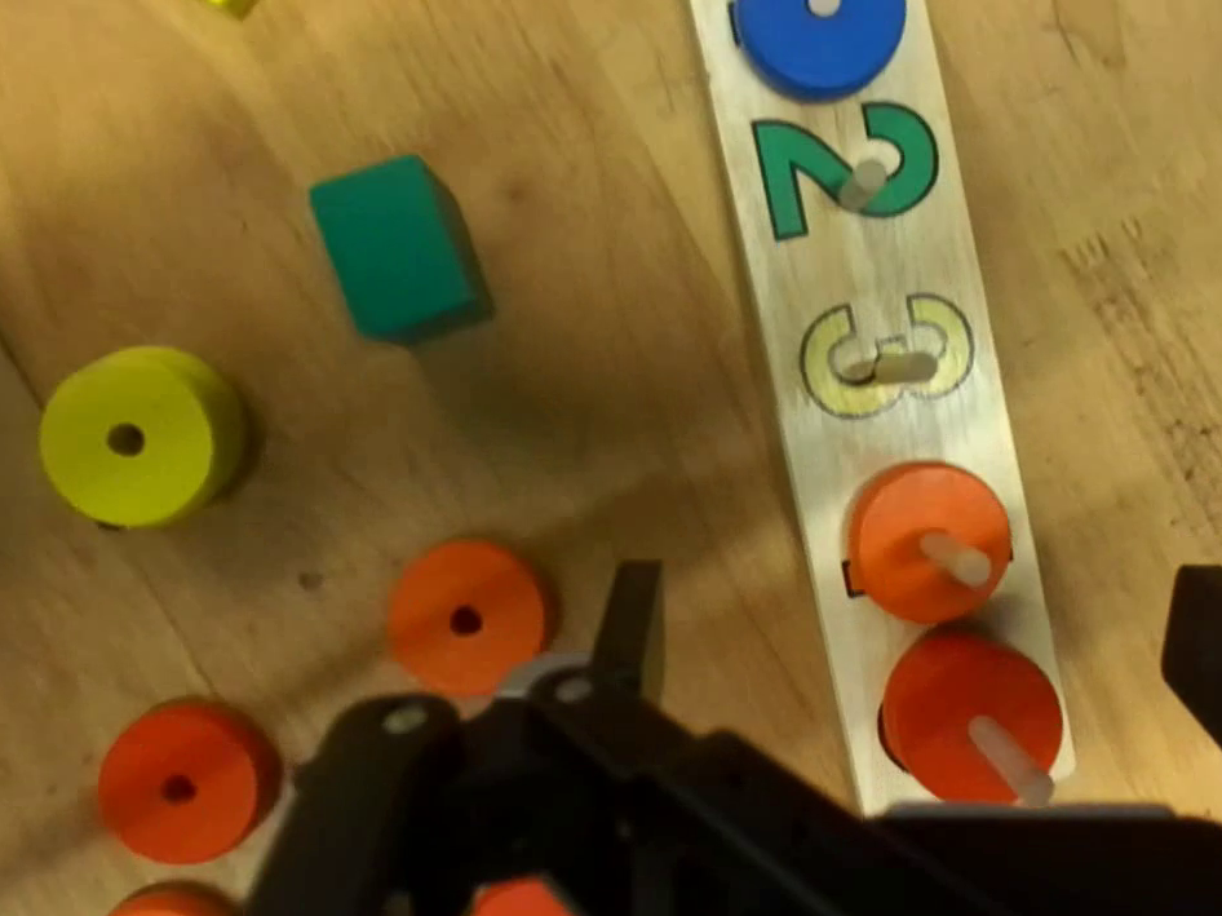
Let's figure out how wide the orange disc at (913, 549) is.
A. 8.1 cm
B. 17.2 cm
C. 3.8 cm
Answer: C
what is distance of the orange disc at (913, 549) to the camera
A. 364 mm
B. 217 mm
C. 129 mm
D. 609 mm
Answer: B
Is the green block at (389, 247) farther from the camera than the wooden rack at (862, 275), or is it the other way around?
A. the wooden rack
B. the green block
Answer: A
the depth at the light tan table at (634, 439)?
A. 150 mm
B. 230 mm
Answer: B
